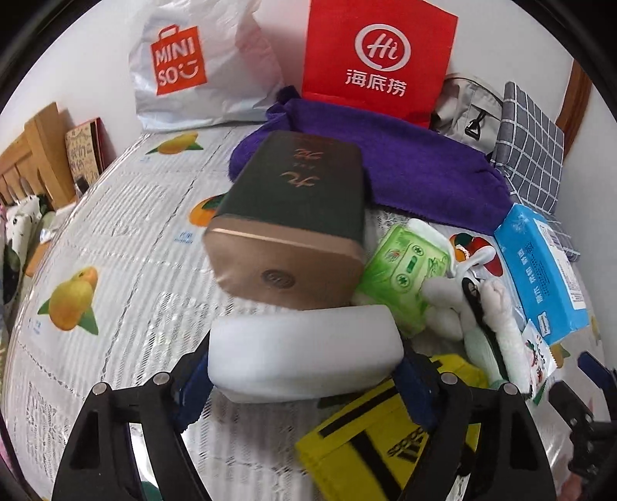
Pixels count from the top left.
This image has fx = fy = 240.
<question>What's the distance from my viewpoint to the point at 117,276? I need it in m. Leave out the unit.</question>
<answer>0.147</answer>
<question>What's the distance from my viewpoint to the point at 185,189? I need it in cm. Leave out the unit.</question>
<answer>21.1</answer>
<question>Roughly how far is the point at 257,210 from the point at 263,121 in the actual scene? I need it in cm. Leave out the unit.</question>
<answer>29.1</answer>
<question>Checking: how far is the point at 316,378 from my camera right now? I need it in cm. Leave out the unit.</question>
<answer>8.6</answer>
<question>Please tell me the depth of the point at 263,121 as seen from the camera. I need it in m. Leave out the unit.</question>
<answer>0.316</answer>
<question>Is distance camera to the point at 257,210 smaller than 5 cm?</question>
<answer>No</answer>
